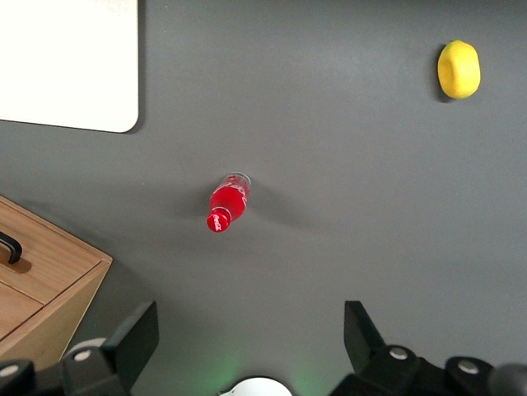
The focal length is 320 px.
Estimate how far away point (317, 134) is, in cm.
54.7
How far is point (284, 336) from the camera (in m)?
0.663
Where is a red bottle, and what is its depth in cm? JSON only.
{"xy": [226, 202], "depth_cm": 42.9}
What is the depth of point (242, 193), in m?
0.477
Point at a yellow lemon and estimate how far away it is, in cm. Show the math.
Location: (458, 69)
Edge pixels: (454, 41), (463, 98)
Span in the image = √((463 − 454)² + (98 − 41)²) = 58 px
Real span ≈ 8.8 cm
Distance = focal length × real span / span in the image = 320 × 8.8 / 58 = 48.6 cm
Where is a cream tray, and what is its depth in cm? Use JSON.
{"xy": [66, 62], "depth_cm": 52.2}
